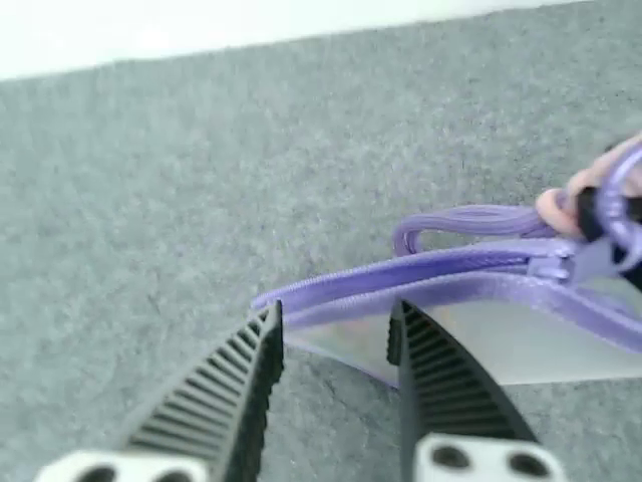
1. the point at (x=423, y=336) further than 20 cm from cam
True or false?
False
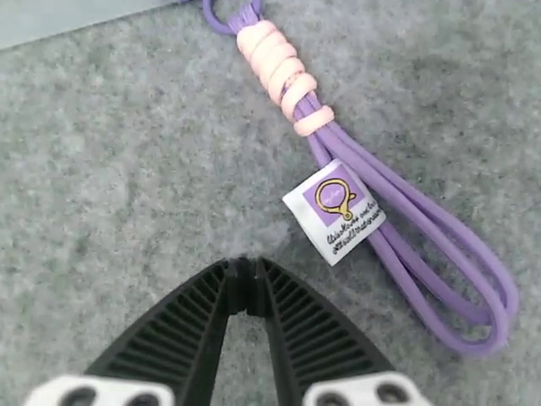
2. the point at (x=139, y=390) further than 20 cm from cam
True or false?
False
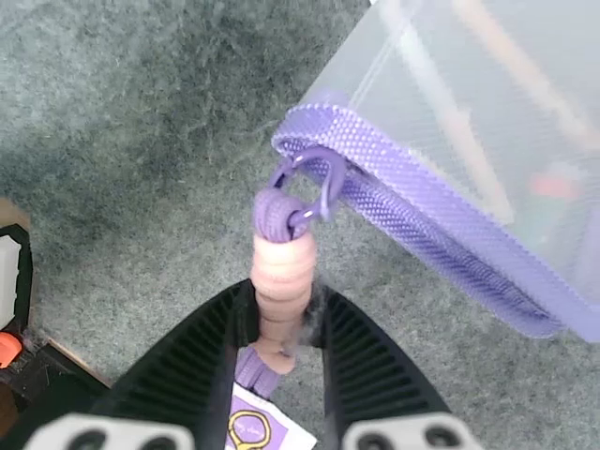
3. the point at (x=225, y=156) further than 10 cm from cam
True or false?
True
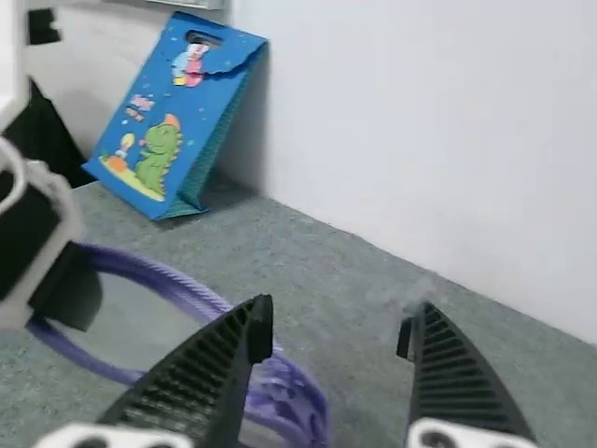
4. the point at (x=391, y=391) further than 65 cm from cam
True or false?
False
